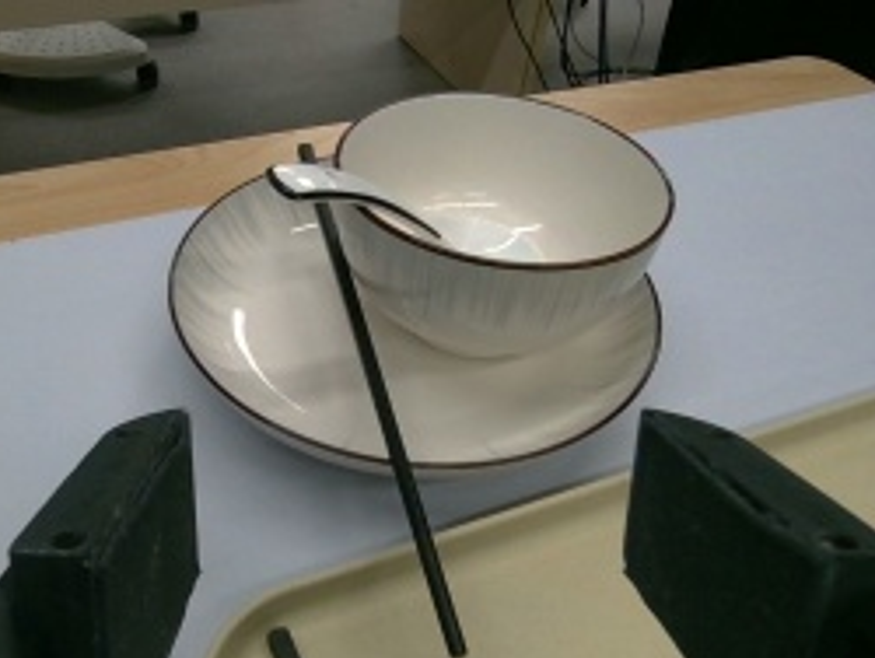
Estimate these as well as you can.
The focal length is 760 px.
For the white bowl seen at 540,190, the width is 108 mm.
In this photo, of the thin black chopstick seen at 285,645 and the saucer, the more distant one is the saucer.
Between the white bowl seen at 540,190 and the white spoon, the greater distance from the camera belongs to the white bowl.
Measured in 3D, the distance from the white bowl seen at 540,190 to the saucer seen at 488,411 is 96 mm.
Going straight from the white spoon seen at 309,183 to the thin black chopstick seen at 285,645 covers 132 mm.
